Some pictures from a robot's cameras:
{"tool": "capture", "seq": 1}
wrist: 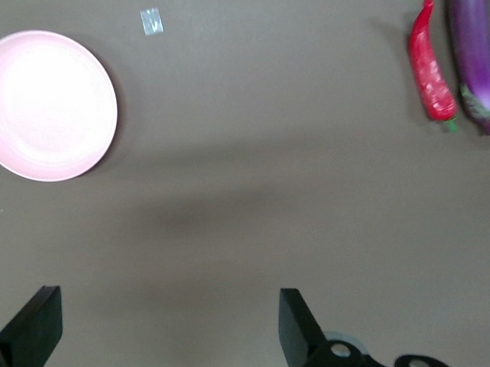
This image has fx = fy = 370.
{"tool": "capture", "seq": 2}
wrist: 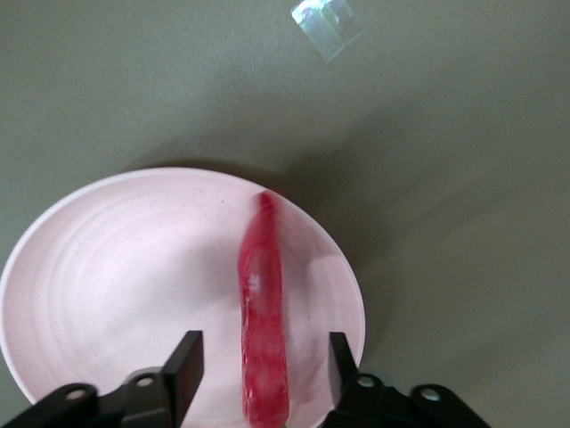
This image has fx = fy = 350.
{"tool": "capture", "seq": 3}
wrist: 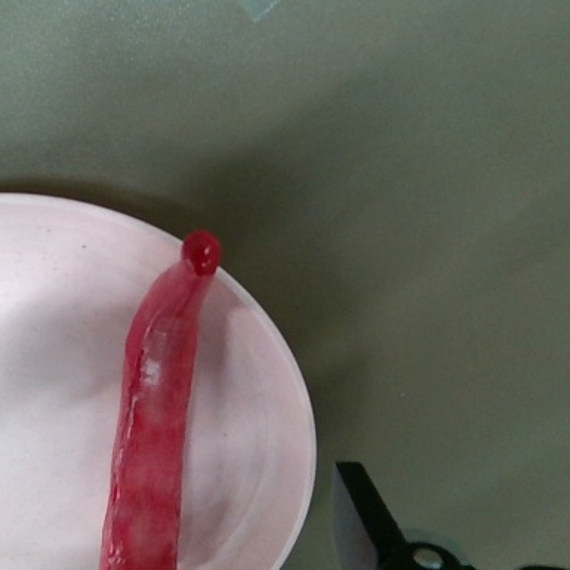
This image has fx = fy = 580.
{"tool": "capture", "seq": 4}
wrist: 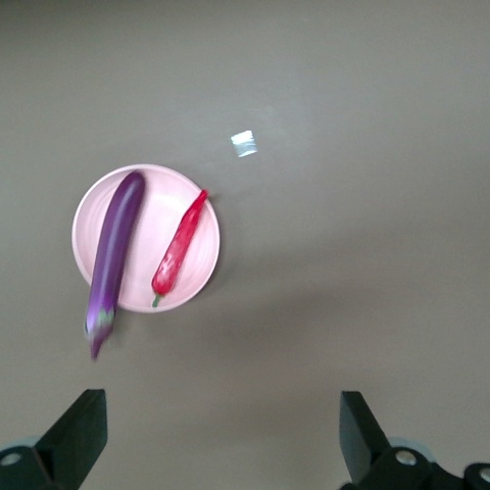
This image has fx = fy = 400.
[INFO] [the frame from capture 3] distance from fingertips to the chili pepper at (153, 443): 2.8 centimeters
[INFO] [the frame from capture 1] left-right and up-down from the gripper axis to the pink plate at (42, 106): 19.9 centimeters to the left, then 10.1 centimeters up
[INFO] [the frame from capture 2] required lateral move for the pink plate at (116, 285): left
